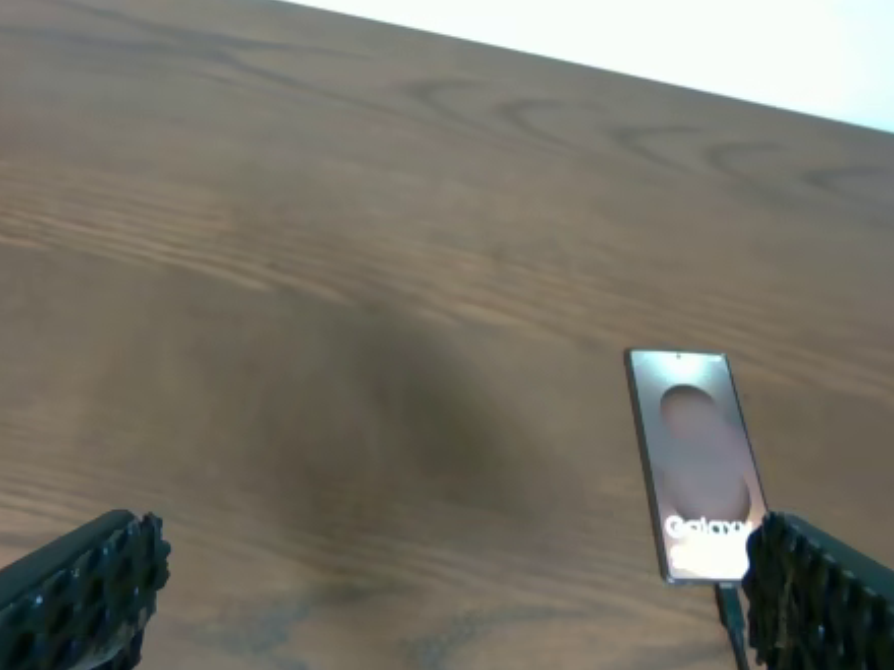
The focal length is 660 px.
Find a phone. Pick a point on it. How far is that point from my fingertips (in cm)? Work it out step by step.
Where the fingertips would meet: pixel (449, 550), depth ≈ 9.5 cm
Phone: pixel (697, 451), depth ≈ 44.6 cm
Forward = object depth − fingertip depth = 44.6 − 9.5 = 35.1 cm
Right of the fingertips ≈ 16.5 cm
Down from the fingertips ≈ 5.7 cm
Distance = √(forward² + right² + down²) = √(35.1² + 16.5² + 5.7²) = 39.2 cm
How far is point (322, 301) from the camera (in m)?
0.467
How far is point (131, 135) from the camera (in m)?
0.526
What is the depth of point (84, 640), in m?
0.084
